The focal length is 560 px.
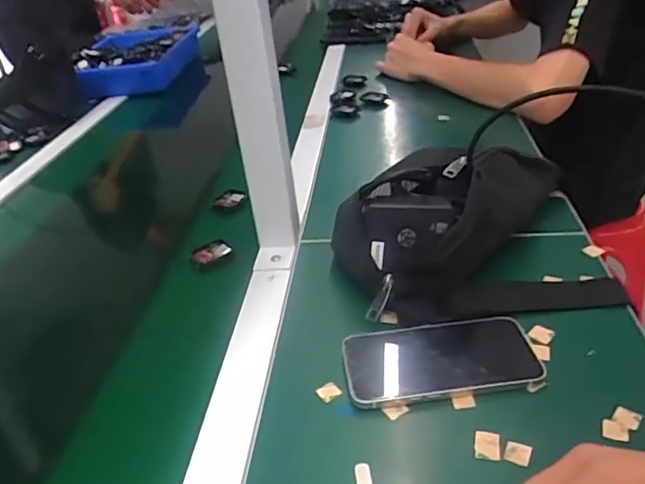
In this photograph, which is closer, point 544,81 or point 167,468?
point 544,81

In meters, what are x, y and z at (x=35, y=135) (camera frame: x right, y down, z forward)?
(-0.527, -0.196, 1.027)

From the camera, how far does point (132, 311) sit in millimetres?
2109

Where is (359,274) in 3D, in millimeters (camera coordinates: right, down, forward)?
(34, 30, 508)

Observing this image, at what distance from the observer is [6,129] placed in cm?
115.1

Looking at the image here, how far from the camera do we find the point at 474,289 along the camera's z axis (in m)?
0.486

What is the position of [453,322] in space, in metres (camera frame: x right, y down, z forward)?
(0.111, 0.068, 0.472)

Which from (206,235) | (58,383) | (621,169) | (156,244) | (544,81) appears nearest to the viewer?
(206,235)

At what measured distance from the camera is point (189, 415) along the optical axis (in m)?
1.028

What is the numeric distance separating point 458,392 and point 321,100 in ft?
3.678

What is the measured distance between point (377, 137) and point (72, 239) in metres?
1.239

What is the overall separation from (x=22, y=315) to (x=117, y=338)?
1.215 feet

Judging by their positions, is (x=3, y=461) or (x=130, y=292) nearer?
(x=3, y=461)

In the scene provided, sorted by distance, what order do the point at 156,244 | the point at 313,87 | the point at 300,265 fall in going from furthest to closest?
the point at 156,244
the point at 313,87
the point at 300,265

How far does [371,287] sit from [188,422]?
2.202 ft

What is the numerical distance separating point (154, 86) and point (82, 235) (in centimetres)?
73.1

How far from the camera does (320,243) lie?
0.606 metres

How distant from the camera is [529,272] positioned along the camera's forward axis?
514mm

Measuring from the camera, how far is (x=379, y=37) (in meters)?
1.429

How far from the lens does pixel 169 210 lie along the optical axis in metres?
1.808

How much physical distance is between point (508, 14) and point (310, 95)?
0.516 meters

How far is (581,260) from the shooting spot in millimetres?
536

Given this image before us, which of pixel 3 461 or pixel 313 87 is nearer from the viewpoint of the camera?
pixel 3 461
